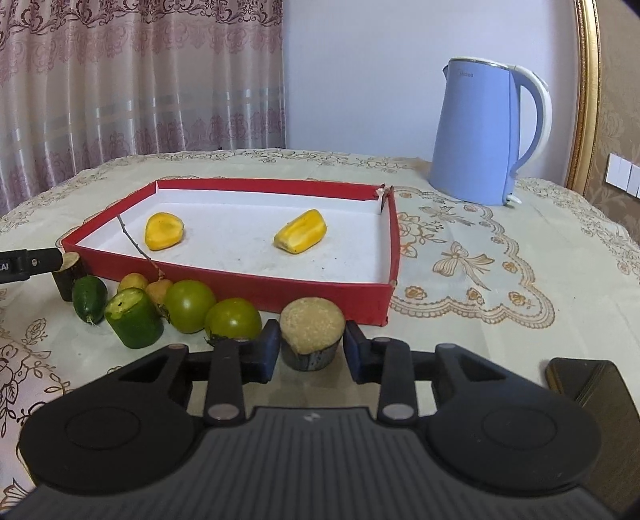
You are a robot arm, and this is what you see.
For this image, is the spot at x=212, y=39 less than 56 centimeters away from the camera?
No.
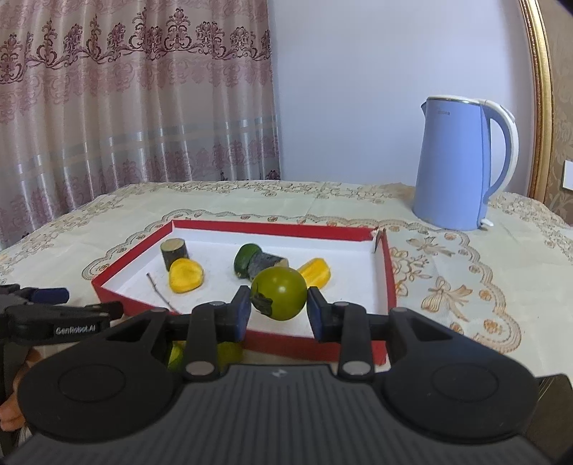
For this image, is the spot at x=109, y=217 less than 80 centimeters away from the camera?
Yes.
